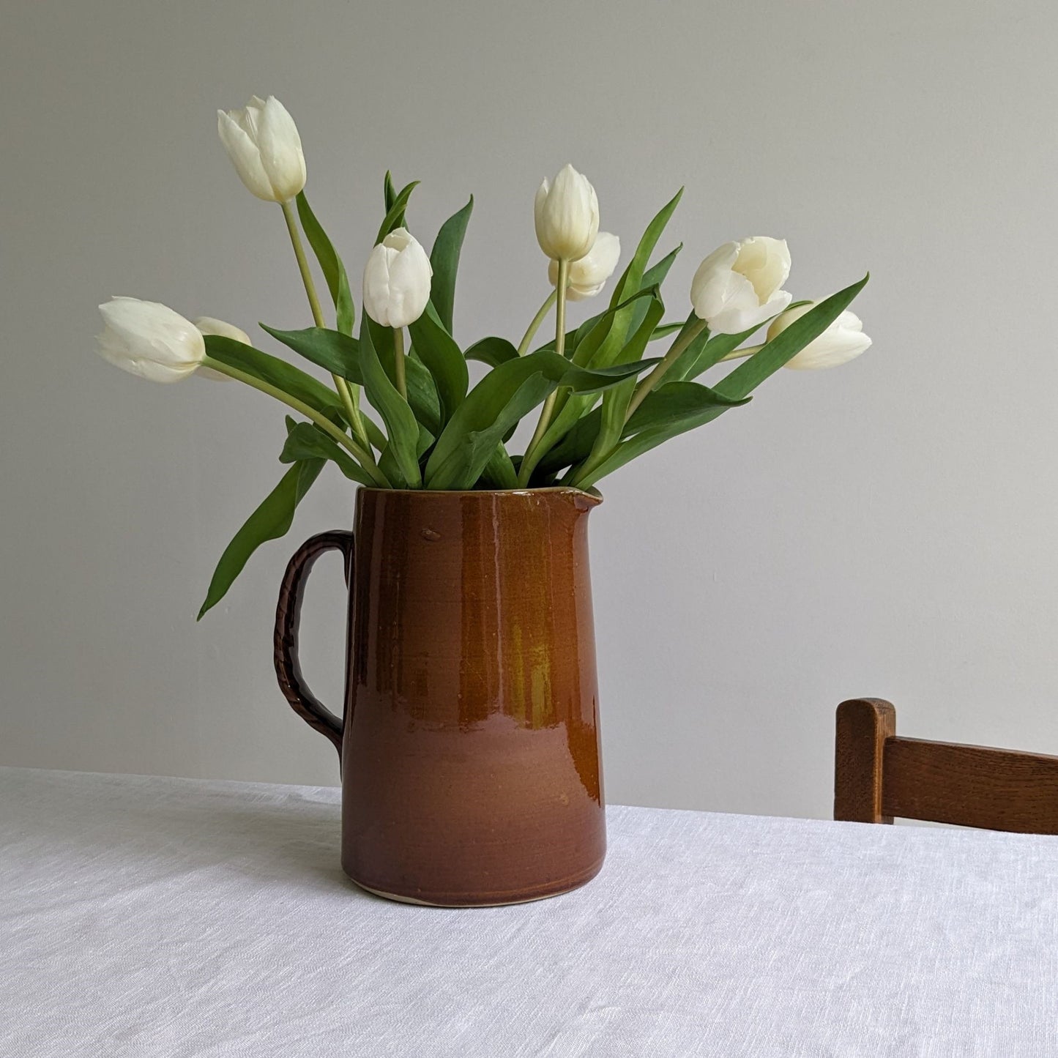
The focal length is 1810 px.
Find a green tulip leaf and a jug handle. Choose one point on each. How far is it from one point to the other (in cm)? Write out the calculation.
Green tulip leaf: at (729, 383), depth ≈ 104.0 cm
Jug handle: at (291, 627), depth ≈ 110.4 cm
Difference in the image plane ≈ 29.7 cm
Depth difference = 110.4 - 104.0 = 6.4 cm
Distance = sqrt(difference in the image plane^2 + depth difference^2) = sqrt(29.7^2 + 6.4^2) = 30.4 cm
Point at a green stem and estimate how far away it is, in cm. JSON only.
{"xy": [322, 323], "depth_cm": 104.4}
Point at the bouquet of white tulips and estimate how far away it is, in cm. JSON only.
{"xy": [522, 377], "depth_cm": 96.9}
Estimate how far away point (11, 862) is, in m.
1.092
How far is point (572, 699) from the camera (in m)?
1.037
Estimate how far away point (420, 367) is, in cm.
104.6
